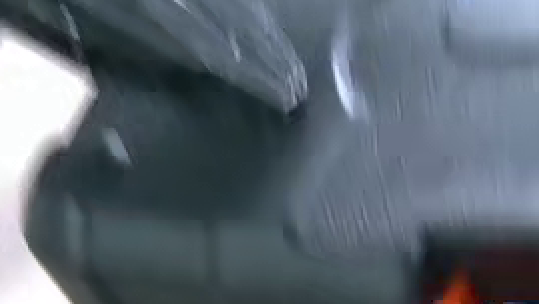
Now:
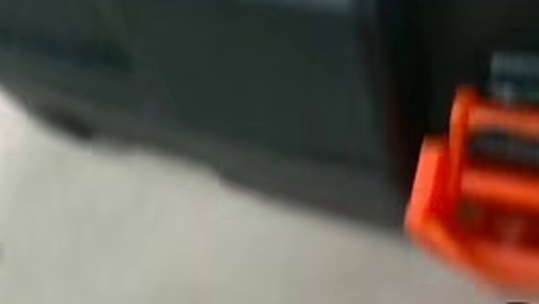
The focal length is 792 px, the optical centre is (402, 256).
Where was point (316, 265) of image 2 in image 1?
out of view
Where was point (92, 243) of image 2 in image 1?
out of view
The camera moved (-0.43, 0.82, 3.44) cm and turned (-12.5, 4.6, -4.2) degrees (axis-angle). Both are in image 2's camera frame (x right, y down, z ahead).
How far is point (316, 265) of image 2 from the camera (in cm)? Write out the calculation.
Same point in image 1: out of view, so can't triangulate
Estimated depth ≈ 13.2 cm
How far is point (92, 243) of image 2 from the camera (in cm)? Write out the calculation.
Same point in image 1: out of view, so can't triangulate
Estimated depth ≈ 14.4 cm
